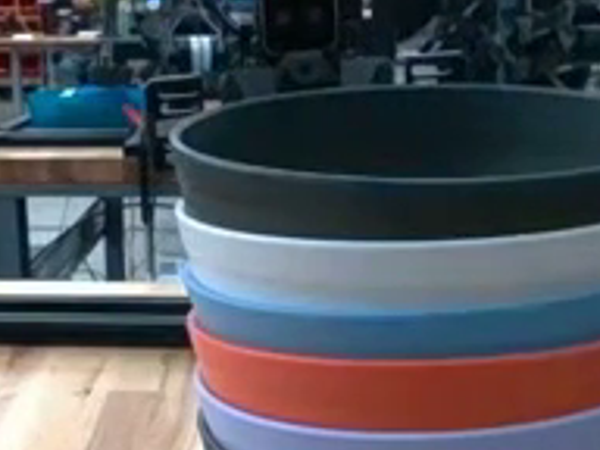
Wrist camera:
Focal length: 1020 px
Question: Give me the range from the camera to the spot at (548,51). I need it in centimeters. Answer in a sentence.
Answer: That's 58.5 cm.

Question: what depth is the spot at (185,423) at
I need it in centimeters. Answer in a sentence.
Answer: I'd say 62.1 cm.

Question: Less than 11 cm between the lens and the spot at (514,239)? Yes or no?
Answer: No.

